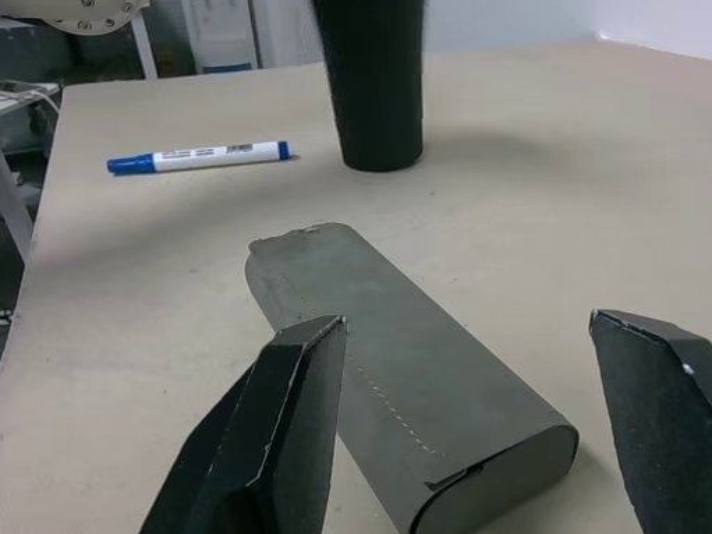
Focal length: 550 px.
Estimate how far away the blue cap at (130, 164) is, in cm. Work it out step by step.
True size ~ 3.5 cm
Endpoints: (107, 166), (153, 163)
Size in pixels = sqrt((153 - 107)**2 + (166 - 163)**2) = 46 px
Distance = focal length * true size / size in pixels = 550 * 3.5 / 46 = 41.8 cm
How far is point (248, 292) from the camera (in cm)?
26.3
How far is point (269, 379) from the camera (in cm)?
7.3
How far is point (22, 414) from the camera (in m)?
0.20
